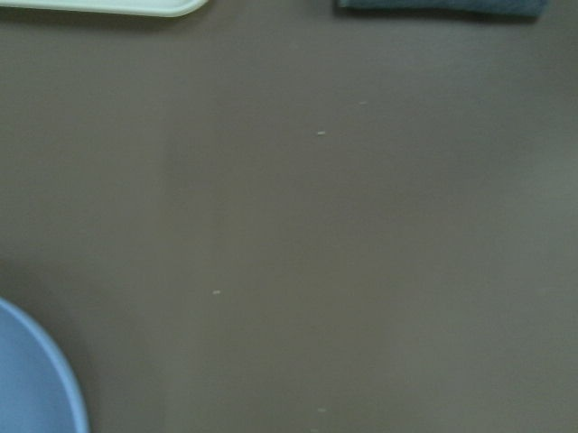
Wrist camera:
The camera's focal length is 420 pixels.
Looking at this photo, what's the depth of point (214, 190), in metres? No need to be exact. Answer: 0.28
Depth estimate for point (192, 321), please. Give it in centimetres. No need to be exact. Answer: 28
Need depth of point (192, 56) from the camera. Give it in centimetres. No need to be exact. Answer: 28
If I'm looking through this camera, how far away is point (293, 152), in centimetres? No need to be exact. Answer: 27
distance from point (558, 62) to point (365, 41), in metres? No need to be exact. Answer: 0.11
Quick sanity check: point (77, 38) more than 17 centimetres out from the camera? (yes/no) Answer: Yes.
